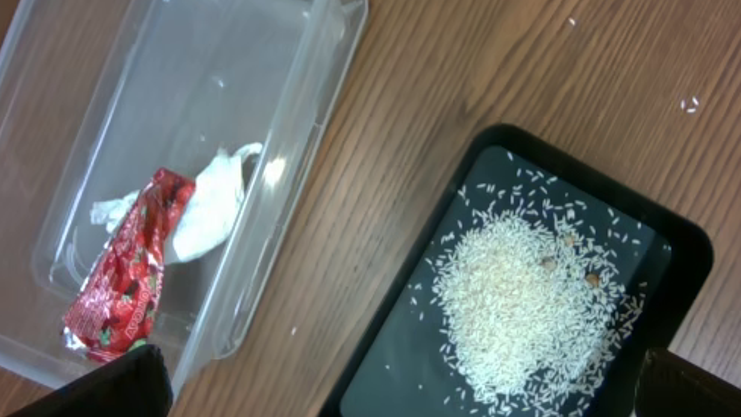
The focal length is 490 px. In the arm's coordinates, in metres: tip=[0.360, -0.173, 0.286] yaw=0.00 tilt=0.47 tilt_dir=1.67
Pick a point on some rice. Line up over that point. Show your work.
Rice: pixel (519, 308)
Going straight down, the gripper lands at: (419, 252)
Offset right in the picture ≈ 0.076 m
Offset up in the picture ≈ -0.042 m
Picture right, in the arm's axes = (cos(yaw), sin(yaw)) = (cos(0.00), sin(0.00)) = (1.000, 0.000)
Picture up, in the arm's axes = (-sin(yaw), cos(yaw)) = (0.000, 1.000)
Move = offset right × picture right + offset up × picture up = 0.076 × (1.000, 0.000) + (-0.042) × (0.000, 1.000) = (0.076, -0.042) m
New position = tip + move = (0.360, -0.173) + (0.076, -0.042) = (0.436, -0.215) m
Length of the move = √(0.076² + (-0.042)²) = 0.087 m
Lined up before moving (within 0.02 m)? 0.087 ≥ 0.02, so no
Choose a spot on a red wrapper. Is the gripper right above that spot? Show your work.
Red wrapper: pixel (126, 275)
Going straight down, the gripper lands at: (419, 252)
Offset right in the picture ≈ -0.199 m
Offset up in the picture ≈ -0.014 m
Picture right, in the arm's axes = (cos(yaw), sin(yaw)) = (cos(0.00), sin(0.00)) = (1.000, 0.000)
Picture up, in the arm's axes = (-sin(yaw), cos(yaw)) = (0.000, 1.000)
Move = offset right × picture right + offset up × picture up = -0.199 × (1.000, 0.000) + (-0.014) × (0.000, 1.000) = (-0.199, -0.014) m
New position = tip + move = (0.360, -0.173) + (-0.199, -0.014) = (0.161, -0.187) m
Length of the move = √((-0.199)² + (-0.014)²) = 0.199 m
Lined up (within 0.02 m)? 0.199 ≥ 0.02, so no
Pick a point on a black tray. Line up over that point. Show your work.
Black tray: pixel (376, 393)
Going straight down, the gripper lands at: (419, 252)
Offset right in the picture ≈ -0.033 m
Offset up in the picture ≈ -0.111 m
Picture right, in the arm's axes = (cos(yaw), sin(yaw)) = (cos(0.00), sin(0.00)) = (1.000, 0.000)
Picture up, in the arm's axes = (-sin(yaw), cos(yaw)) = (0.000, 1.000)
Move = offset right × picture right + offset up × picture up = -0.033 × (1.000, 0.000) + (-0.111) × (0.000, 1.000) = (-0.033, -0.111) m
New position = tip + move = (0.360, -0.173) + (-0.033, -0.111) = (0.327, -0.284) m
Length of the move = √((-0.033)² + (-0.111)²) = 0.116 m
Lined up before moving (within 0.02 m)? 0.116 ≥ 0.02, so no
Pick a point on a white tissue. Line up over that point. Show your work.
White tissue: pixel (209, 203)
Going straight down, the gripper lands at: (419, 252)
Offset right in the picture ≈ -0.155 m
Offset up in the picture ≈ 0.036 m
Picture right, in the arm's axes = (cos(yaw), sin(yaw)) = (cos(0.00), sin(0.00)) = (1.000, 0.000)
Picture up, in the arm's axes = (-sin(yaw), cos(yaw)) = (0.000, 1.000)
Move = offset right × picture right + offset up × picture up = -0.155 × (1.000, 0.000) + 0.036 × (0.000, 1.000) = (-0.155, 0.036) m
New position = tip + move = (0.360, -0.173) + (-0.155, 0.036) = (0.205, -0.137) m
Length of the move = √((-0.155)² + 0.036²) = 0.159 m
Lined up before moving (within 0.02 m)? 0.159 ≥ 0.02, so no
